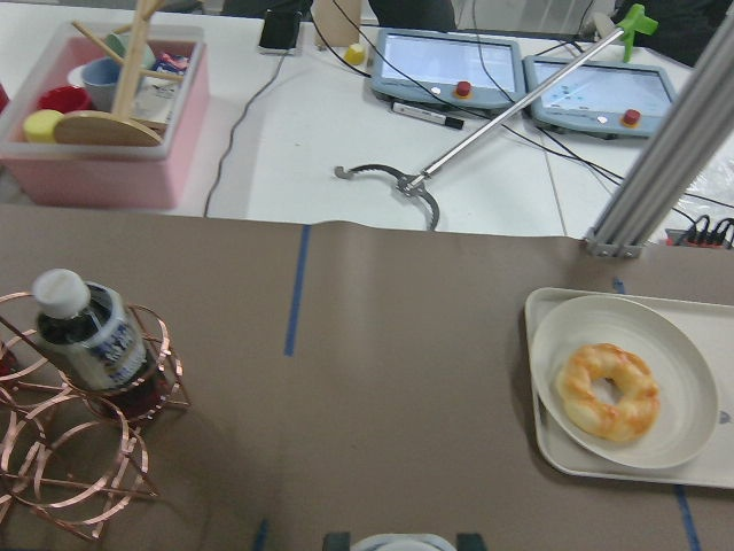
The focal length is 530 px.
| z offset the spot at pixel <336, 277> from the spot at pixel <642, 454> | 11.5 centimetres |
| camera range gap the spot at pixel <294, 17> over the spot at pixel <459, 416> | 62.2 centimetres |
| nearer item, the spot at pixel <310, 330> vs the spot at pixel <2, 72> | the spot at pixel <310, 330> |
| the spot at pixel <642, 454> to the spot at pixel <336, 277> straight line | 37.5 centimetres |
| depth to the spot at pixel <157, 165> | 74.8 centimetres |
